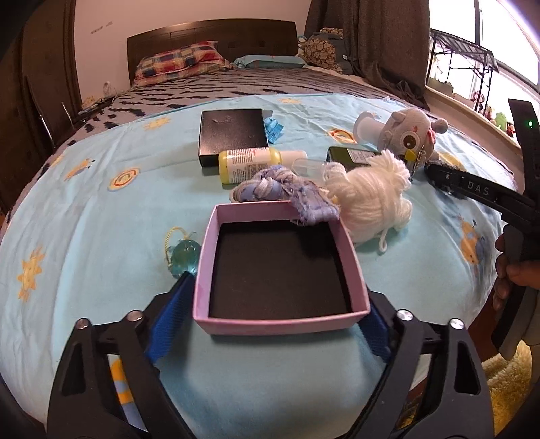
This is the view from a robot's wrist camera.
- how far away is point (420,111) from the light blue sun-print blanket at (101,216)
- 33.9 centimeters.
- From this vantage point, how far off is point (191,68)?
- 103.1 centimeters.
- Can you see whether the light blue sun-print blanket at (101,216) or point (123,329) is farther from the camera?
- The light blue sun-print blanket at (101,216).
